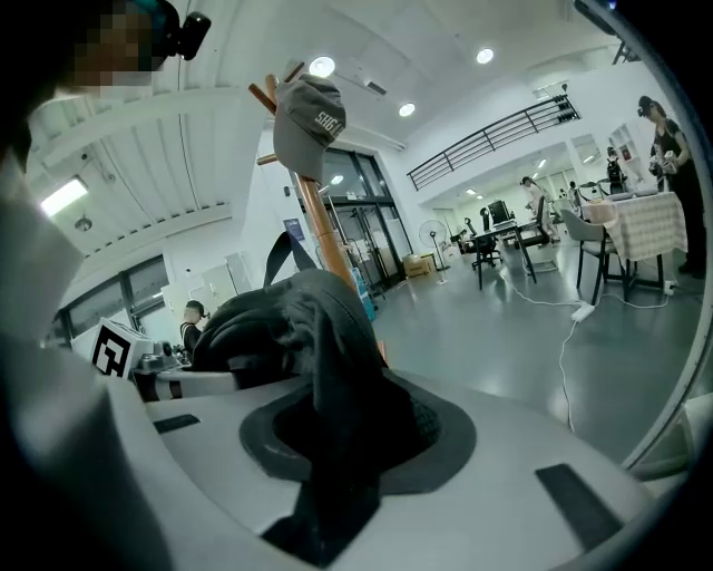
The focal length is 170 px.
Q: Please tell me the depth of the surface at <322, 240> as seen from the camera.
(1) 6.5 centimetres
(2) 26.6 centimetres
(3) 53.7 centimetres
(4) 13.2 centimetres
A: (2)
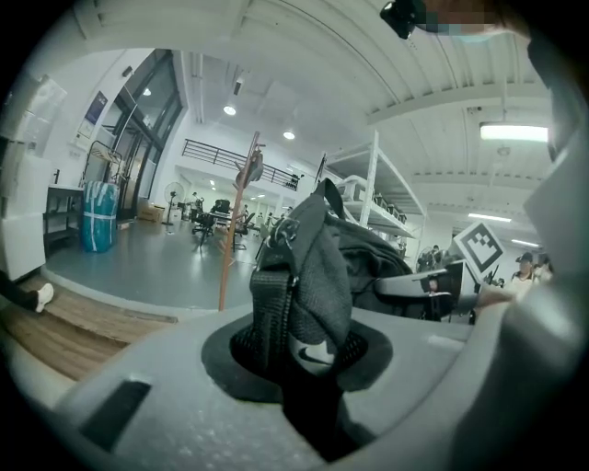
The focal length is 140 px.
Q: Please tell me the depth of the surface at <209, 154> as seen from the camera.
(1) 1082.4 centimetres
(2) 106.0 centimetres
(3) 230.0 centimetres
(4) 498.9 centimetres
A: (4)
